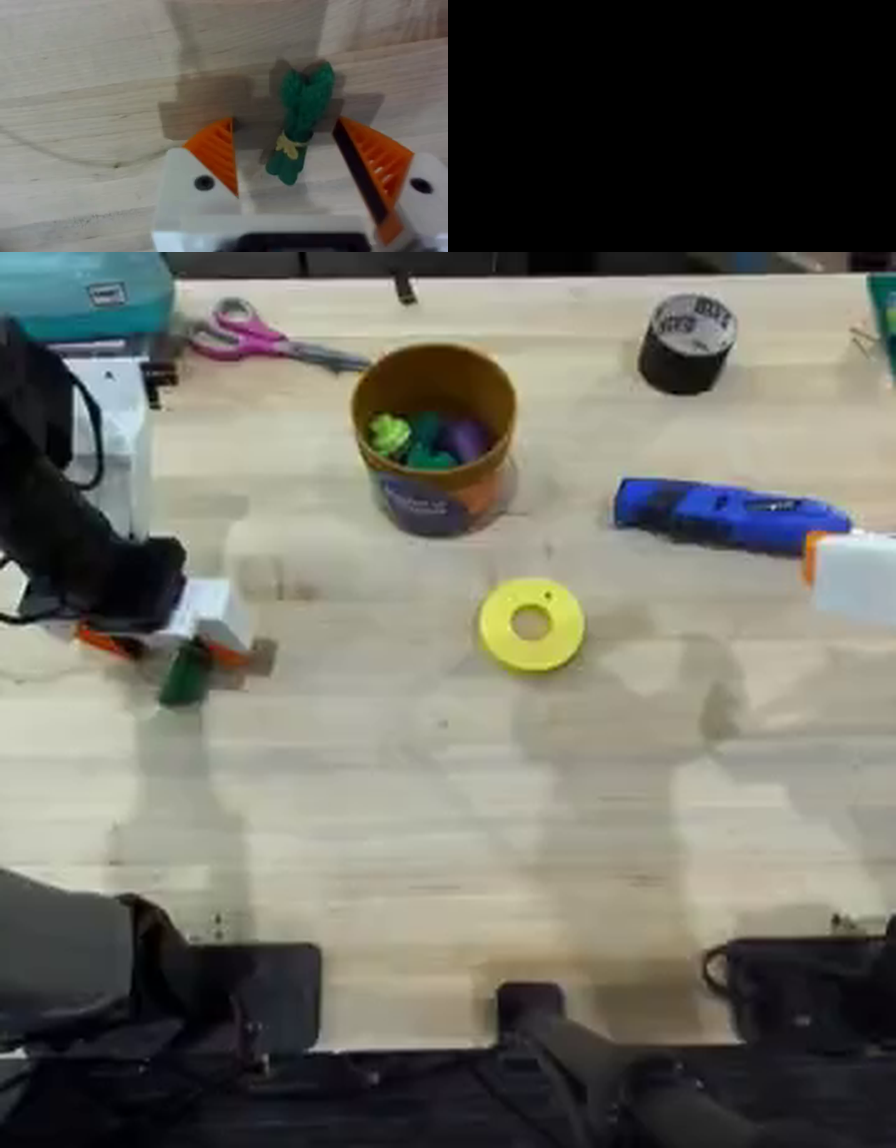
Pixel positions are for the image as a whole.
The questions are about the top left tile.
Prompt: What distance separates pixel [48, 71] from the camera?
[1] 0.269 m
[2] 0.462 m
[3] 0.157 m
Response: [3]

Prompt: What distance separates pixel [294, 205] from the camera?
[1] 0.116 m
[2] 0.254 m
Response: [2]

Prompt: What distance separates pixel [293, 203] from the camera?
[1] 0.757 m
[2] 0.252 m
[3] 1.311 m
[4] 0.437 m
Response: [2]

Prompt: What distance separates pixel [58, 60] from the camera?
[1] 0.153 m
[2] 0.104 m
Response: [1]

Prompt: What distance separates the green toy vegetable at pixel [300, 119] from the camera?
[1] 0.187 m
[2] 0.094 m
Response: [1]

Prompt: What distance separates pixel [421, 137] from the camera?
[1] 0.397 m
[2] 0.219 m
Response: [2]

